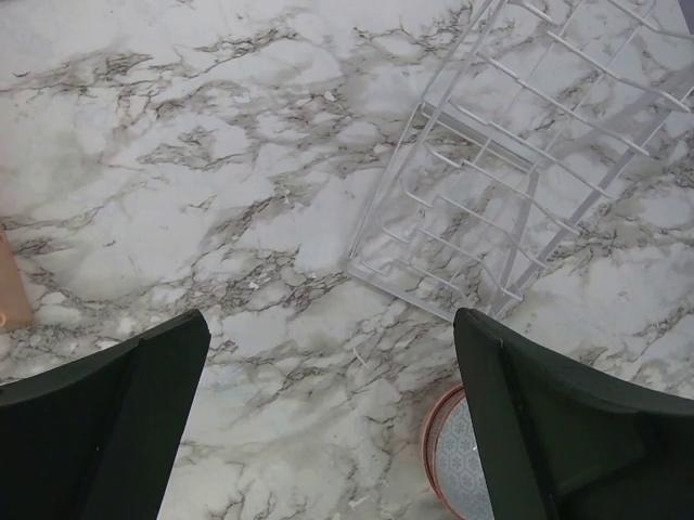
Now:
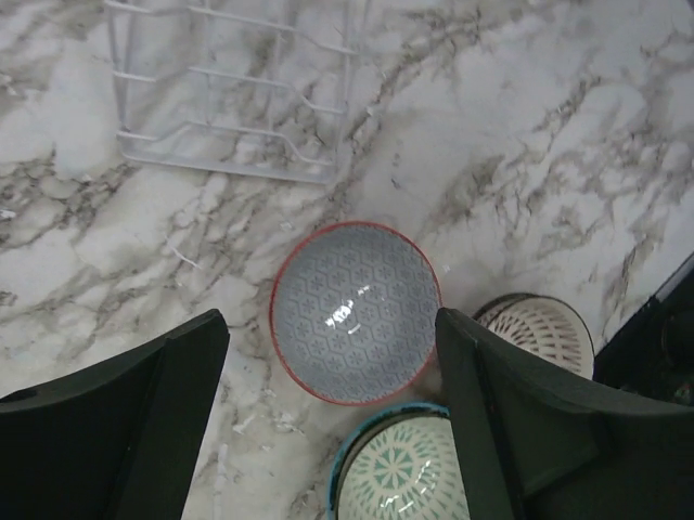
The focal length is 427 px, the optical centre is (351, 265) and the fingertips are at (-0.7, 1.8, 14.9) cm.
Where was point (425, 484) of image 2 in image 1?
out of view
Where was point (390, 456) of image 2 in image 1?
out of view
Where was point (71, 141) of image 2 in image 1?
[311, 246]
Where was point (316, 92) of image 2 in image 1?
[485, 260]
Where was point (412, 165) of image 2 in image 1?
[538, 335]
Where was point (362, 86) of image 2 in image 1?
[519, 265]
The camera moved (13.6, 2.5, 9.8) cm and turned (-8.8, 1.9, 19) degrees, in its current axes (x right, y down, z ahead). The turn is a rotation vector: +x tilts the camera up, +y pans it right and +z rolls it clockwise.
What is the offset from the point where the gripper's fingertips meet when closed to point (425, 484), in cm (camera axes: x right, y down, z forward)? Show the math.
In image 1: out of view, so can't triangulate
Depth ≈ 33.1 cm
Right of the camera ≈ 5.8 cm
Down from the camera ≈ 17.2 cm
Offset = (right, down, depth) - fingertips = (5.8, 17.2, 33.1) - (-0.7, 1.8, 14.9) = (6.5, 15.4, 18.2) cm
Between the fingers? no
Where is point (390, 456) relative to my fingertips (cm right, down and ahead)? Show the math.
In image 1: out of view, so can't triangulate
Depth ≈ 33.2 cm
Right of the camera ≈ 3.1 cm
Down from the camera ≈ 15.0 cm
Offset = (right, down, depth) - fingertips = (3.1, 15.0, 33.2) - (-0.7, 1.8, 14.9) = (3.8, 13.2, 18.3) cm
Between the fingers? no
